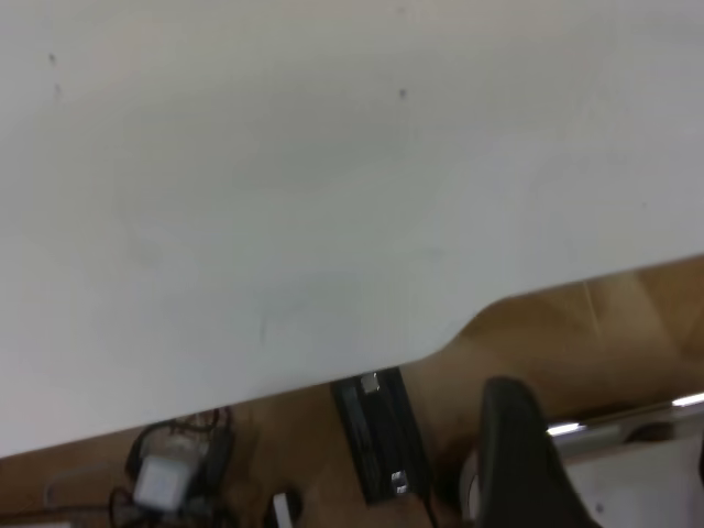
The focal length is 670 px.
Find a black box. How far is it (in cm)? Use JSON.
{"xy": [381, 435], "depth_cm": 123.5}
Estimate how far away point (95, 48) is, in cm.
42.2
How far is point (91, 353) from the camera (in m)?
0.400
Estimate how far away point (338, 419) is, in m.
1.255
